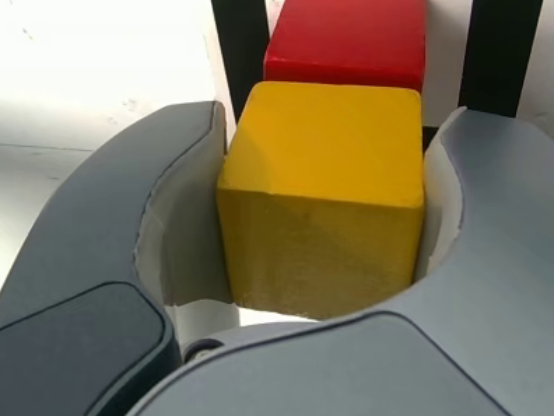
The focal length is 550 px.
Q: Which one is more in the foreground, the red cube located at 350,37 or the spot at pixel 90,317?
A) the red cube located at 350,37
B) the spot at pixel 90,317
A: B
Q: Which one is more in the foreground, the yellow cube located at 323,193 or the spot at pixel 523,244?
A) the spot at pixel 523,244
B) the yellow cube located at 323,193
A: A
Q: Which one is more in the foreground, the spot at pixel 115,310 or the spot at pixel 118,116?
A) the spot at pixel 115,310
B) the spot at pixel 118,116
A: A
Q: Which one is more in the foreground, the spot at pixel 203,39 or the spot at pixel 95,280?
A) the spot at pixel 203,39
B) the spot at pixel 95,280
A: B
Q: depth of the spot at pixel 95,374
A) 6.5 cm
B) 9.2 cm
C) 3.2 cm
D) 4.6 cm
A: A
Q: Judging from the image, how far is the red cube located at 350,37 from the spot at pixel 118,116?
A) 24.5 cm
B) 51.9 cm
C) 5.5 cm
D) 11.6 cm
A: D
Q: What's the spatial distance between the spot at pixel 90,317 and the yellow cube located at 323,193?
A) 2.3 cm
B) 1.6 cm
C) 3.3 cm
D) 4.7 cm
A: D
